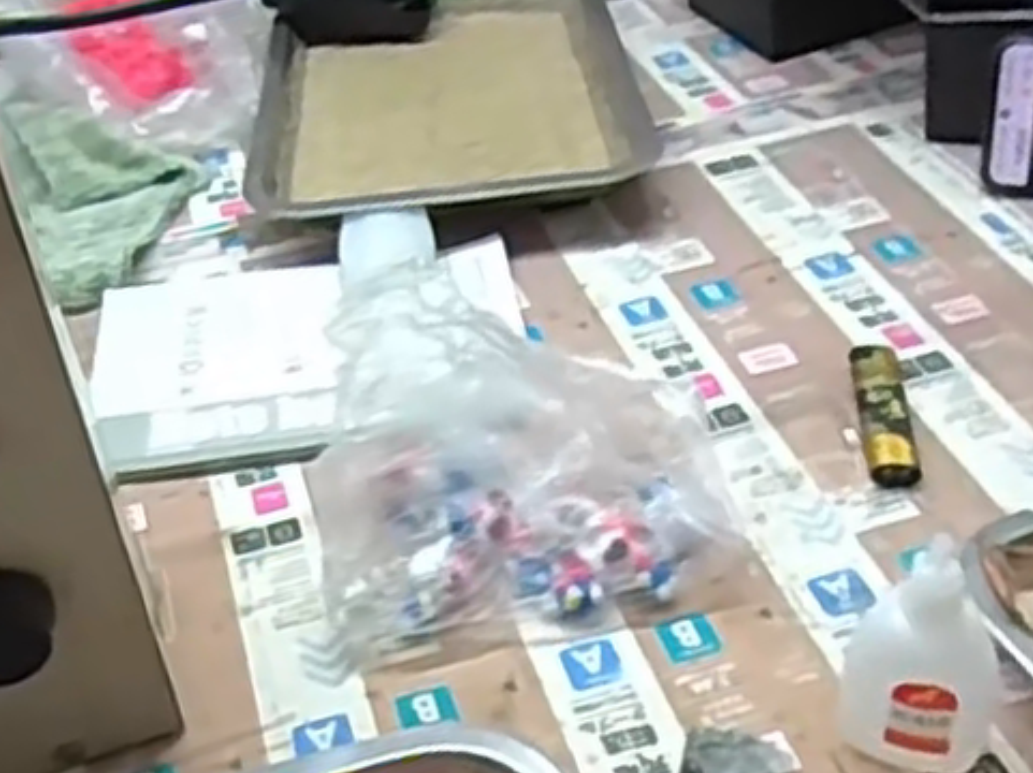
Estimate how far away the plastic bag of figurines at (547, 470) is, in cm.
49.9
